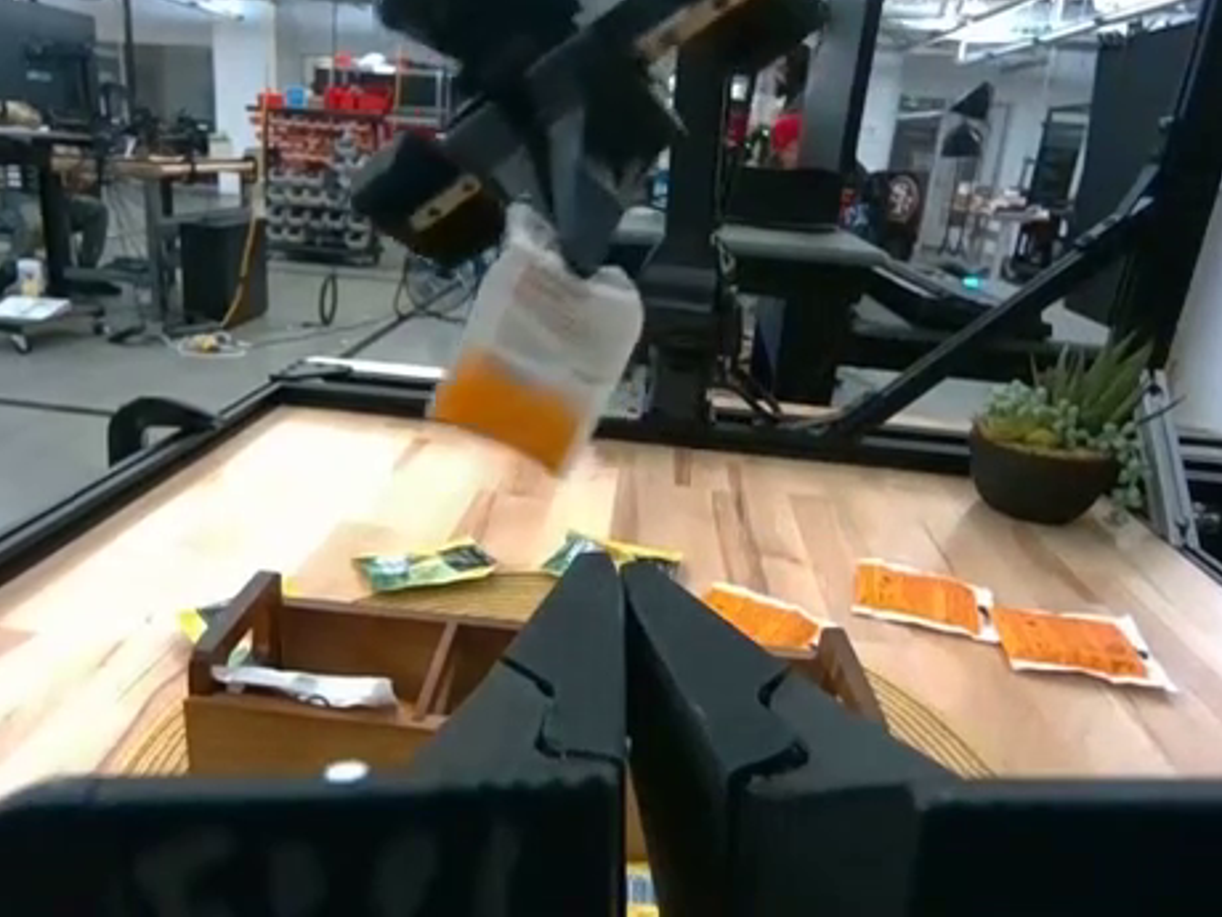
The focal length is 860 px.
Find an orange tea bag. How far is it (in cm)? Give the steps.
Pixel: (909, 596)
Endpoints: (855, 584), (990, 613)
Span in pixels = √((990 − 855)² + (613 − 584)²) = 138 px
Actual span ≈ 8.6 cm
Distance = focal length × actual span ÷ span in pixels = 860 × 8.6 ÷ 138 = 53.6 cm
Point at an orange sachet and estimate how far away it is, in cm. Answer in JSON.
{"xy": [769, 620], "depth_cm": 52.8}
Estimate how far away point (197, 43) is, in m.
4.295
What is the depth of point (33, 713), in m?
0.403
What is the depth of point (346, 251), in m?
4.432
